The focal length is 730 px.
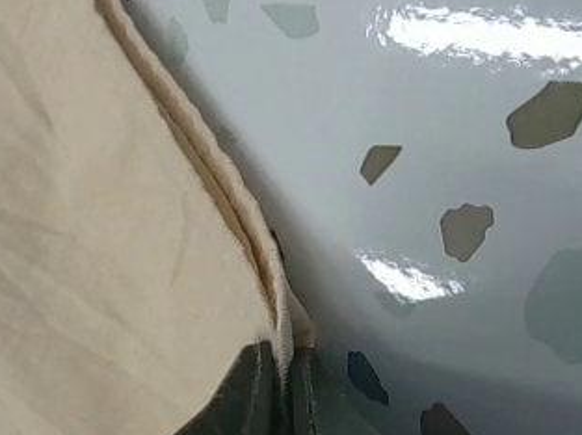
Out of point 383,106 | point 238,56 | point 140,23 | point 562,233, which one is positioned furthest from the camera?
point 140,23

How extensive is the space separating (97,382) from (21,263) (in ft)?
0.130

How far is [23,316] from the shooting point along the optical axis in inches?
7.93

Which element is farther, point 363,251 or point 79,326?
point 79,326

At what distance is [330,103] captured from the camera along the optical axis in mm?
137

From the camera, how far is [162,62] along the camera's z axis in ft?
0.559

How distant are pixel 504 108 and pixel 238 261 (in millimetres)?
65

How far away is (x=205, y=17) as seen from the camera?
6.22 inches

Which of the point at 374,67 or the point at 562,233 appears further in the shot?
the point at 374,67

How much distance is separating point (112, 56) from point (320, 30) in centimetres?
6.1

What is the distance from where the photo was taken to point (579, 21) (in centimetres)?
10.2

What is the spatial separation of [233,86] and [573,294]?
8.1cm

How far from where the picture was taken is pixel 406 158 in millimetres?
126

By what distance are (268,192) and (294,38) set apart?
3.1 cm

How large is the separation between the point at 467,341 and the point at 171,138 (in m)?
0.079

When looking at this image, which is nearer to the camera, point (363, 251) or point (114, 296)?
point (363, 251)

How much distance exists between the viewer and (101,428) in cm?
19.0

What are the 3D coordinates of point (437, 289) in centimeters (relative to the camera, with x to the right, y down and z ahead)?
(2.5, 1.2, 12.5)

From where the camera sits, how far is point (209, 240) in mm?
159

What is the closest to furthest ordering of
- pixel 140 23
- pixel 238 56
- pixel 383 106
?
pixel 383 106
pixel 238 56
pixel 140 23

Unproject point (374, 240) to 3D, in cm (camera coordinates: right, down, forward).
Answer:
(1.5, 0.4, 13.4)

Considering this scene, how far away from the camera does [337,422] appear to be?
98mm

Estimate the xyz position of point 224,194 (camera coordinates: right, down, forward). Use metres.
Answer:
(-0.014, -0.005, 0.158)
